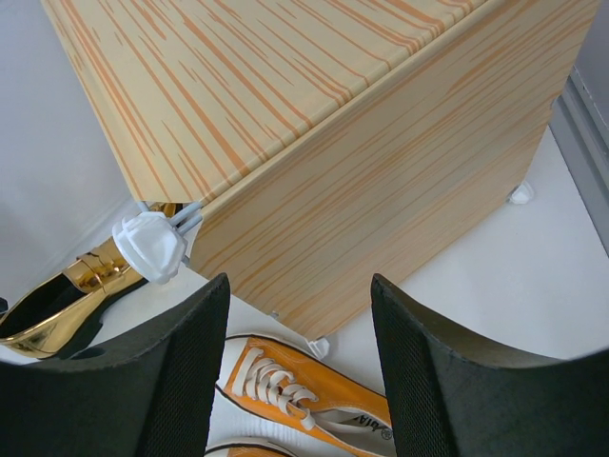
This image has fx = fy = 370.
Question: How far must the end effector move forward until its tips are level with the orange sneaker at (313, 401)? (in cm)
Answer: 2.7 centimetres

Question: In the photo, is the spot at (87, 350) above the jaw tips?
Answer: No

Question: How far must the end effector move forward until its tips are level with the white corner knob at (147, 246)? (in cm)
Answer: 1.7 centimetres

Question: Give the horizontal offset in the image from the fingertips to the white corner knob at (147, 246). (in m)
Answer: Left: 0.064 metres

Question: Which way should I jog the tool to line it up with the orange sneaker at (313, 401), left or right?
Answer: Right

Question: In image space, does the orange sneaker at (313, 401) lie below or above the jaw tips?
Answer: Below

